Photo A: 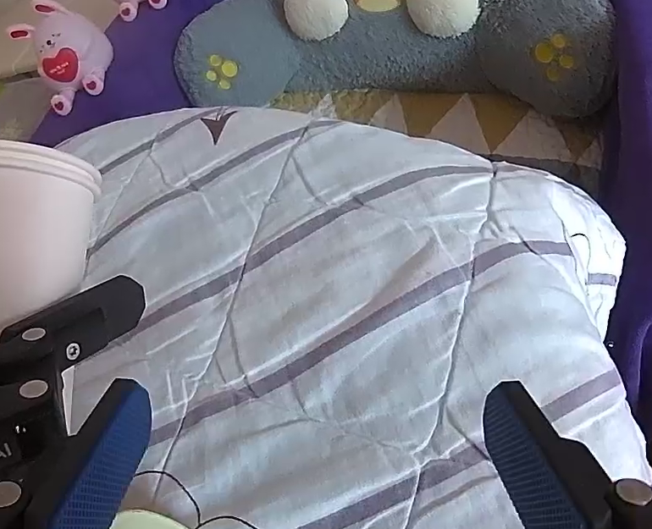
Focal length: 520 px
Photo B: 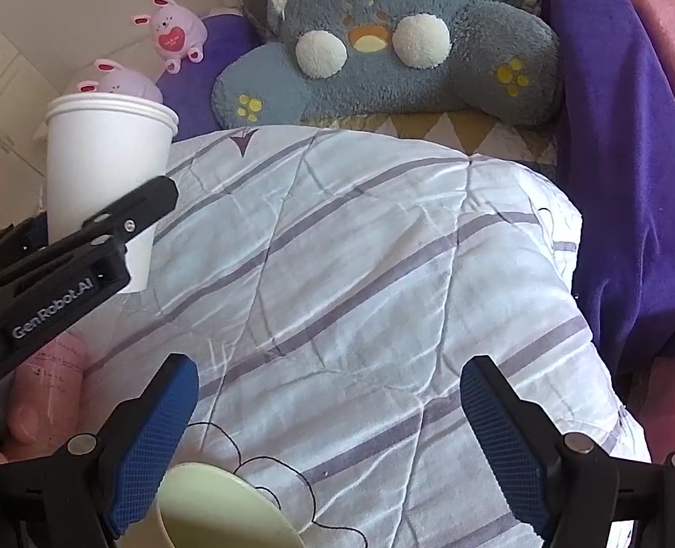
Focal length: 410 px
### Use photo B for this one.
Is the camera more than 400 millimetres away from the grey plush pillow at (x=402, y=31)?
yes

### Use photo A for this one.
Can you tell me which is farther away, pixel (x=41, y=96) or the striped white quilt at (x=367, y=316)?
pixel (x=41, y=96)

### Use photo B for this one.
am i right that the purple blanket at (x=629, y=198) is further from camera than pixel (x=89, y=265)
yes

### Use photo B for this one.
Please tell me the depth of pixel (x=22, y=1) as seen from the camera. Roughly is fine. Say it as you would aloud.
one thousand thirty-six millimetres

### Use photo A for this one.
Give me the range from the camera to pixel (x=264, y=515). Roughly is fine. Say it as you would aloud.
one hundred ninety-four millimetres

